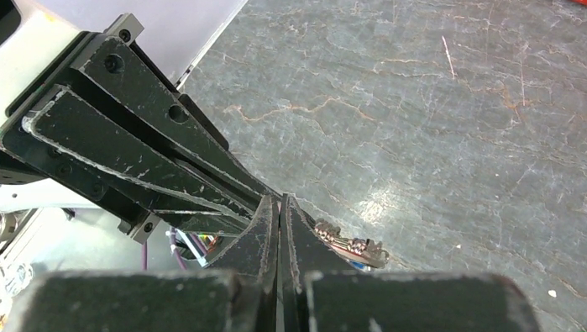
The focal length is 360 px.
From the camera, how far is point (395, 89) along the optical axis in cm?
51.3

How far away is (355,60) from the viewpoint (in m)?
0.551

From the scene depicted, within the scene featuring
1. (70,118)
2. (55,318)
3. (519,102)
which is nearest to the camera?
(55,318)

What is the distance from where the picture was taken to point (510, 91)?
0.453 m

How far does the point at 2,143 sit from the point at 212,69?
0.562 meters

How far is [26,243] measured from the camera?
0.754 metres

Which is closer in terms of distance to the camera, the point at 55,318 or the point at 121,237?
the point at 55,318

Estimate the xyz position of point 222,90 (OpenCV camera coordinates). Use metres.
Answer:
(-0.126, -0.135, 0.642)

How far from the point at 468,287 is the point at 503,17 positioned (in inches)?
21.84

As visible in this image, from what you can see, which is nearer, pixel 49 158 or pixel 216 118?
pixel 49 158

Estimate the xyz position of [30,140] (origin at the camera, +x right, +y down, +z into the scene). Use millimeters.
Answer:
(-104, -10, 139)

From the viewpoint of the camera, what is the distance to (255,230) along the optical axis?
10.5 centimetres

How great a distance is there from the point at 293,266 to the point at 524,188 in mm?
433

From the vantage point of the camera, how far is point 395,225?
46.7 centimetres

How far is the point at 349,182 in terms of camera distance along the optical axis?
506 mm

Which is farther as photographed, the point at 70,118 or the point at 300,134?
the point at 300,134

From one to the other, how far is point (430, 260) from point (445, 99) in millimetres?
209

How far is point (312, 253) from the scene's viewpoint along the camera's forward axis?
8.9 cm

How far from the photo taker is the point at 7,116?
13.7 centimetres

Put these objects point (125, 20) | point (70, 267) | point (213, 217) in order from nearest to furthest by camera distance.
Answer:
point (125, 20), point (213, 217), point (70, 267)

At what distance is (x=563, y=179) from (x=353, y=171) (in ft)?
0.789

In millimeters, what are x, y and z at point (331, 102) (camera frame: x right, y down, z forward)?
(57, -97, 549)

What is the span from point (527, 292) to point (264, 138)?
397mm
